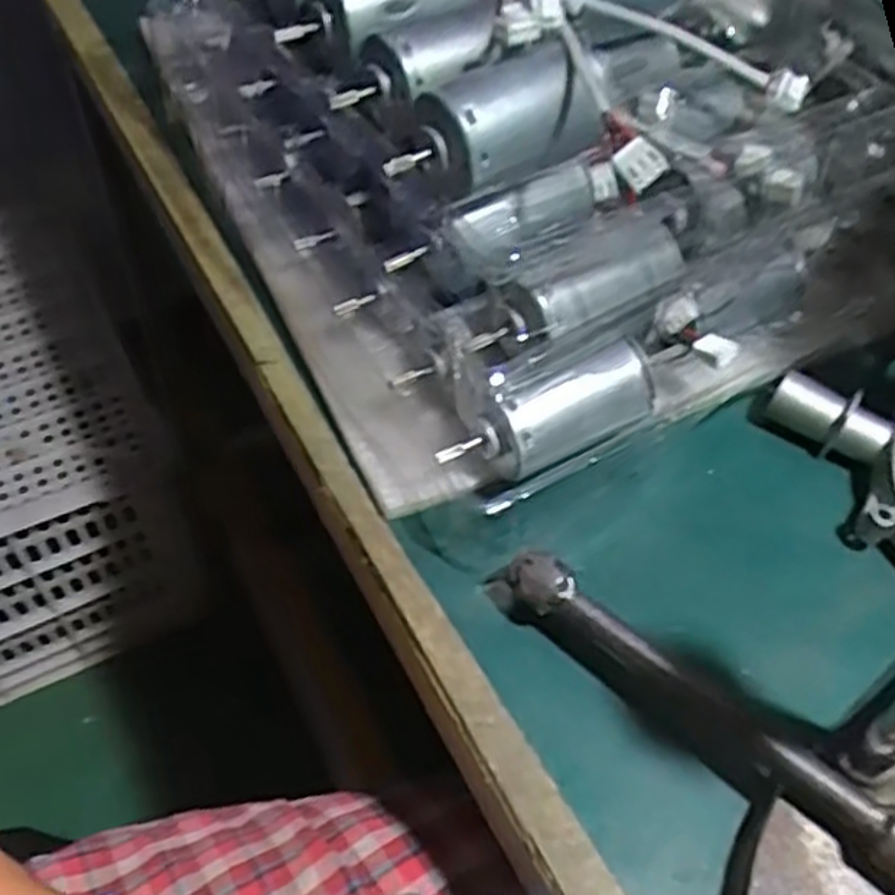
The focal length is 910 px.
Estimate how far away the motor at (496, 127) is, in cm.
34.0
